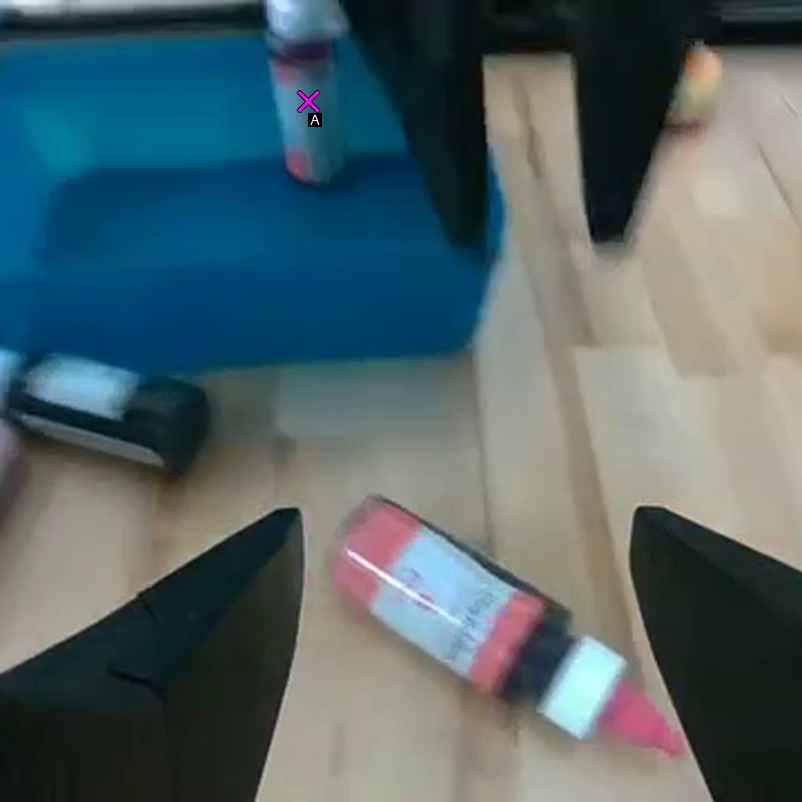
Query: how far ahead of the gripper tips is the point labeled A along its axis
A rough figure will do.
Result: 31 cm
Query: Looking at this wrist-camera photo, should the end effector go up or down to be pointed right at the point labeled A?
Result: up
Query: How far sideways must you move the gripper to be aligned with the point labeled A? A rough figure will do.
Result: left 6 cm
